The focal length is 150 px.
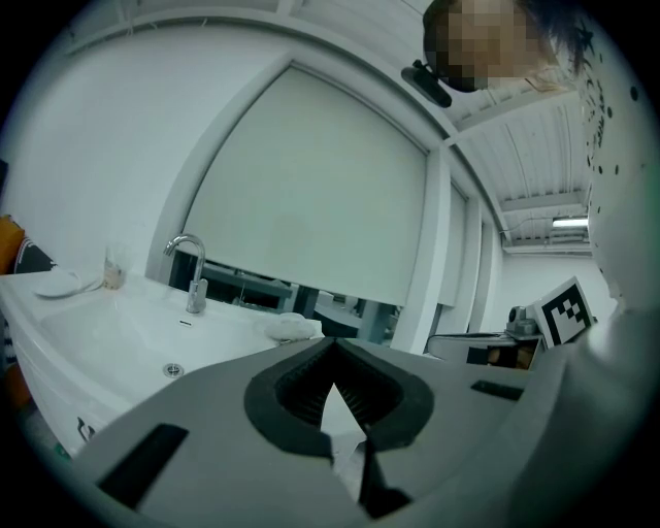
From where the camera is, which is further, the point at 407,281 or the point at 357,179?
the point at 407,281

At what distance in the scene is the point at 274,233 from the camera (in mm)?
766

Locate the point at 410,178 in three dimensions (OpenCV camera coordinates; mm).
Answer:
(705, -742, 1199)

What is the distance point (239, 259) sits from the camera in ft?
2.292

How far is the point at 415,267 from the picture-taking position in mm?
1225

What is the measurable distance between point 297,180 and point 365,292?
31.94 inches

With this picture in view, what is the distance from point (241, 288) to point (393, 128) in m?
1.979

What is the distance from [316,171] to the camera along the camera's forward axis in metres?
0.840

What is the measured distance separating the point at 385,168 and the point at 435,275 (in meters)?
0.944

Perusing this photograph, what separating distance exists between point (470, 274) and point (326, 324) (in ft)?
6.019

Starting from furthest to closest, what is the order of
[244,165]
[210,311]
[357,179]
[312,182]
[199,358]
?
[357,179] → [312,182] → [244,165] → [210,311] → [199,358]

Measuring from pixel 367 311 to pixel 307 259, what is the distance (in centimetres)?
101.5

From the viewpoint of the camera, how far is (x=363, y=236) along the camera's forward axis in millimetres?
995

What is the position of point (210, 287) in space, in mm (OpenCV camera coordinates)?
(-993, 208, 1080)

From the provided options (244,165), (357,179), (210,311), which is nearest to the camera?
(210,311)

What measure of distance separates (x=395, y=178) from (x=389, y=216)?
34.1 cm

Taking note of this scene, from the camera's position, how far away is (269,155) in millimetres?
722

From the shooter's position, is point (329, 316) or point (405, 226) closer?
point (405, 226)

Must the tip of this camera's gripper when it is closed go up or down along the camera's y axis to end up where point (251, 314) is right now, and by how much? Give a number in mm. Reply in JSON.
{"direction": "down", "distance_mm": 153}

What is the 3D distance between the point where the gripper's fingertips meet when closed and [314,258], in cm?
76.0

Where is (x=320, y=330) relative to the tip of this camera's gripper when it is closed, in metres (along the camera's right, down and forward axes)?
(-0.058, 0.244, 0.528)

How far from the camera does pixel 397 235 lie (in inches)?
44.52

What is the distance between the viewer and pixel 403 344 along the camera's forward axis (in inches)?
43.33

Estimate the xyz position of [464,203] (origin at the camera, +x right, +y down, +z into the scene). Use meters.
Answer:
(1.869, -0.823, 1.714)

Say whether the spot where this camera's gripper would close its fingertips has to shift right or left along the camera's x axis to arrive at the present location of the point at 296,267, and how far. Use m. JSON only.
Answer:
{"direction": "left", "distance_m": 0.197}

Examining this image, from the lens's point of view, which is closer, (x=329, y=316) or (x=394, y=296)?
(x=394, y=296)

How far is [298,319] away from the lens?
0.531 metres
